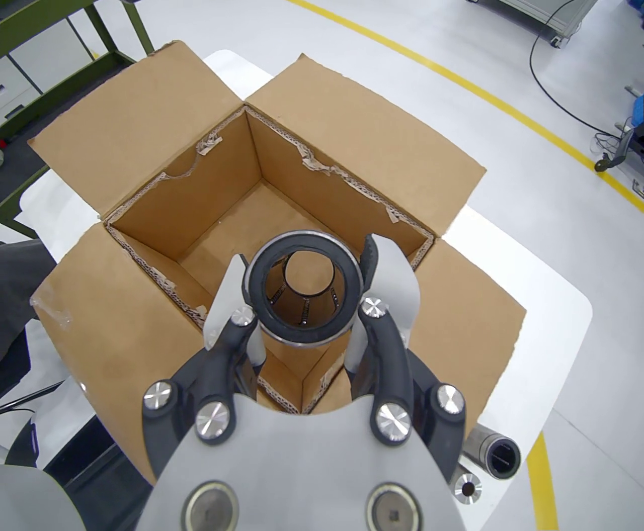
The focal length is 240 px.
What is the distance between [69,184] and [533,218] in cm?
170.9

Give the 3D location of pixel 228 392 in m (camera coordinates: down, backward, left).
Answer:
(0.038, -0.066, 0.023)

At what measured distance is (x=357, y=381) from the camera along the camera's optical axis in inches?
3.33

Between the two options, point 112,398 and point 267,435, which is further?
point 112,398

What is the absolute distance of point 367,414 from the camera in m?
0.061

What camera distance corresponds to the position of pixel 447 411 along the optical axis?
6.6 centimetres

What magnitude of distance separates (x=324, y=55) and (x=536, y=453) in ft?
7.740

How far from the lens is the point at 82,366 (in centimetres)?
21.4

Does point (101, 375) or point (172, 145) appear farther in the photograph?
point (172, 145)

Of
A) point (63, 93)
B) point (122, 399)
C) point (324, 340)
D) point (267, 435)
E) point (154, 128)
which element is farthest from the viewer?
point (63, 93)

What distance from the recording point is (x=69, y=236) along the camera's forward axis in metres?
0.416

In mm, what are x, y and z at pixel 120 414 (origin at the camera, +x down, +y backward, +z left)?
(142, -202, 172)

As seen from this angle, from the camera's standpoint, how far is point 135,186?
271 mm

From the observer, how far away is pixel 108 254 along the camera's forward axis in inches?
9.65

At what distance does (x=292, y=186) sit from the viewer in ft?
1.301

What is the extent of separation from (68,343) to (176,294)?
0.113m

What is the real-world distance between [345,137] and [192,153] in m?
0.193

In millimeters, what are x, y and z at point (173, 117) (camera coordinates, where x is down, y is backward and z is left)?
(-171, -288, 172)

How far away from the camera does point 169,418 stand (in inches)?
2.54

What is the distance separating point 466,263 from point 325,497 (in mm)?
264

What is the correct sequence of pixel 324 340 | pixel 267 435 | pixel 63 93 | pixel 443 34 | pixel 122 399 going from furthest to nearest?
1. pixel 443 34
2. pixel 63 93
3. pixel 122 399
4. pixel 324 340
5. pixel 267 435

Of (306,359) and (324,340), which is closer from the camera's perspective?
(324,340)

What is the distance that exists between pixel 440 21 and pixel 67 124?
2.661 m
